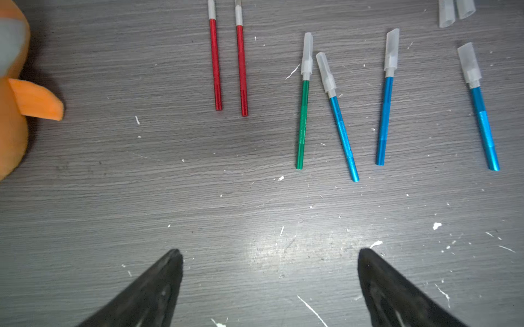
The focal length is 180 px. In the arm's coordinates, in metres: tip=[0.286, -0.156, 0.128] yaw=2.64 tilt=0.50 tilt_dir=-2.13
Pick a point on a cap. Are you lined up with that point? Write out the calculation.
Cap: at (466, 52)
Where the gripper would land: (263, 206)
Offset right in the image ≈ 0.229 m
Offset up in the image ≈ 0.164 m
Image right, in the arm's axes = (cos(yaw), sin(yaw)) = (cos(2.64), sin(2.64)) = (-0.877, 0.481)
Image up, in the arm's axes = (-sin(yaw), cos(yaw)) = (-0.481, -0.877)
Move = offset right × image right + offset up × image up = 0.229 × (-0.877, 0.481) + 0.164 × (-0.481, -0.877) = (-0.280, -0.034) m
Goal = tip + move = (0.286, -0.156) + (-0.280, -0.034) = (0.006, -0.190) m
Length of the move = √((-0.280)² + (-0.034)²) = 0.282 m
Lined up (within 0.02 m)? 0.282 ≥ 0.02, so no
